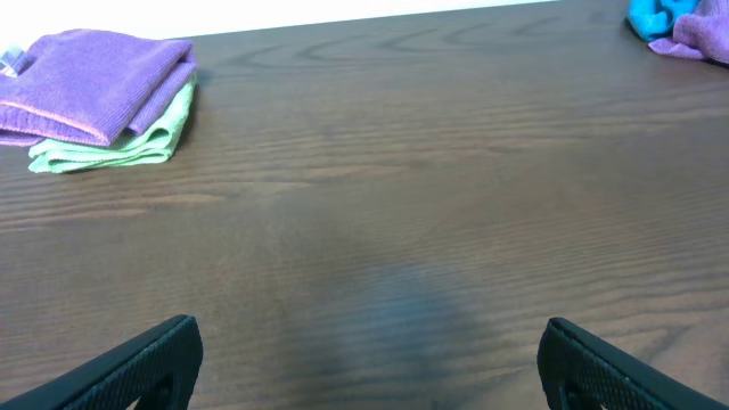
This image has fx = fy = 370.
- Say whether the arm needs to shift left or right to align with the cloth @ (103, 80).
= left
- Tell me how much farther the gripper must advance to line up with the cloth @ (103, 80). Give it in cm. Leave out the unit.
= 27.6
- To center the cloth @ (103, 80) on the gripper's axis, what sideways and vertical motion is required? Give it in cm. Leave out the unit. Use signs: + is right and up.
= -23.9, 2.9
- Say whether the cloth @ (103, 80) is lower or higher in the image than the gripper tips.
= higher
